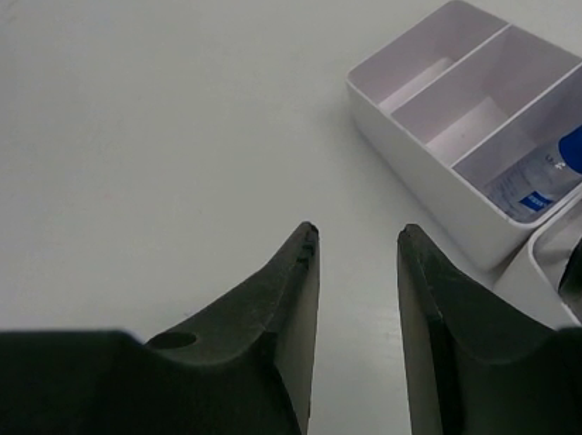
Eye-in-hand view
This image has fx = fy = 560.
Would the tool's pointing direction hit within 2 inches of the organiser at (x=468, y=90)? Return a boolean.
False
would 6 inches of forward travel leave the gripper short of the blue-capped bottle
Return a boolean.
False
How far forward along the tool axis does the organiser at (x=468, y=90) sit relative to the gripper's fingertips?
7 inches.
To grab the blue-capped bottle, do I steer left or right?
Right.
